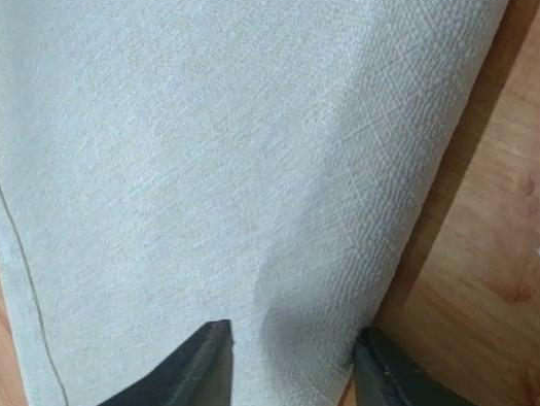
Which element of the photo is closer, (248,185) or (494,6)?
(494,6)

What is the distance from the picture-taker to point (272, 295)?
158 millimetres

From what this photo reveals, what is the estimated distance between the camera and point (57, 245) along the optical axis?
263mm

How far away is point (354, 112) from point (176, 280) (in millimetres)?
88

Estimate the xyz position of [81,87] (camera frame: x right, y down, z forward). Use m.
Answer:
(-0.062, -0.038, 0.227)

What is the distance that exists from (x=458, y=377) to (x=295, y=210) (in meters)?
0.050

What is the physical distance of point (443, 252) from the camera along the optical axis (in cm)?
13.0

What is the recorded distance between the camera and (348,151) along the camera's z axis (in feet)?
0.442

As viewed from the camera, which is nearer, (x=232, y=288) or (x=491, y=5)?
(x=491, y=5)

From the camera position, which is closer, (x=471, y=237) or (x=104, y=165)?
(x=471, y=237)

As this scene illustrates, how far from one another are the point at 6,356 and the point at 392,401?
0.948 ft

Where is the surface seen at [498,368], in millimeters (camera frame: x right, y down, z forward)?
(44, 32, 123)

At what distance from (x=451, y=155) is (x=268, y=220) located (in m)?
0.050

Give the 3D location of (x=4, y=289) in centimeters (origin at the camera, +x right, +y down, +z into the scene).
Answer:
(-12.7, 4.2, 32.0)

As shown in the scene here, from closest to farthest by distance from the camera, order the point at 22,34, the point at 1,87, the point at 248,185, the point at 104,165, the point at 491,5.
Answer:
1. the point at 491,5
2. the point at 248,185
3. the point at 104,165
4. the point at 22,34
5. the point at 1,87

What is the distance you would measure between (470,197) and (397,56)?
30mm

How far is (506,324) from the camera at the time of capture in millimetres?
121

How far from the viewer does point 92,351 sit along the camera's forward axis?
25.2 centimetres

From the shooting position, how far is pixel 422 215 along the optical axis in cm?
13.1

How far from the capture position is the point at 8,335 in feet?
1.093

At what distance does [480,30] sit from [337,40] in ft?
0.099

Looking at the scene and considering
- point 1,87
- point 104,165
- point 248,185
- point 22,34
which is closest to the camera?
point 248,185

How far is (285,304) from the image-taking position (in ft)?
0.505
